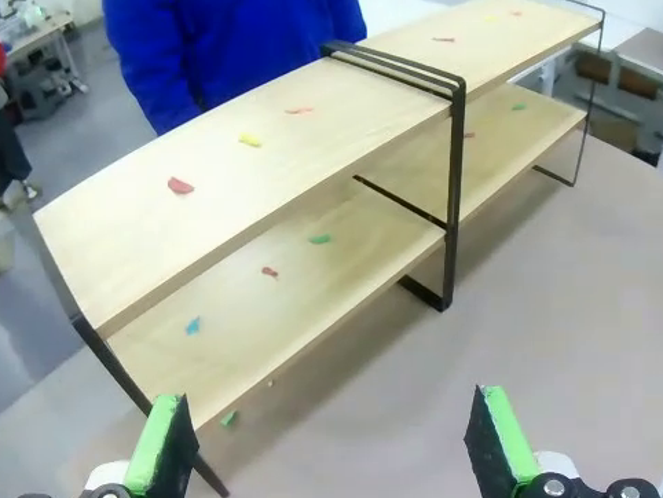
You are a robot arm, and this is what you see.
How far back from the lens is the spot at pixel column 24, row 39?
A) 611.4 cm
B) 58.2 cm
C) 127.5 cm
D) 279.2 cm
D) 279.2 cm
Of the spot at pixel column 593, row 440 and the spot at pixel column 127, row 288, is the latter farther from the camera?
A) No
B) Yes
A) No
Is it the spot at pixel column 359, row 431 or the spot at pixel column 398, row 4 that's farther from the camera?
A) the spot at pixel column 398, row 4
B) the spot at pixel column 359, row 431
A) the spot at pixel column 398, row 4
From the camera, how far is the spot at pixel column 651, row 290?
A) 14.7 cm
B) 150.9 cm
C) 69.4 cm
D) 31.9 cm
C) 69.4 cm
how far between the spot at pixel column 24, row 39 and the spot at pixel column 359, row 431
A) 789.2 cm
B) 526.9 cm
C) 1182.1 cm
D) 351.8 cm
D) 351.8 cm
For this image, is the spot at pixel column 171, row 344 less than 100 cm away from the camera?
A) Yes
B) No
A) Yes
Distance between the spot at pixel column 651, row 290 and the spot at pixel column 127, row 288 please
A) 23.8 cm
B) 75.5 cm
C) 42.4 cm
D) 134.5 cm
B) 75.5 cm
